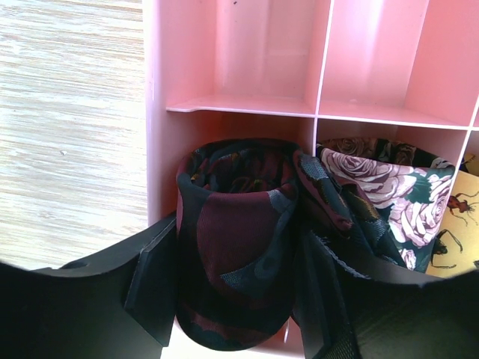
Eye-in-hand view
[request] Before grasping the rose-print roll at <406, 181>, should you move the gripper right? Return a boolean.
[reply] true
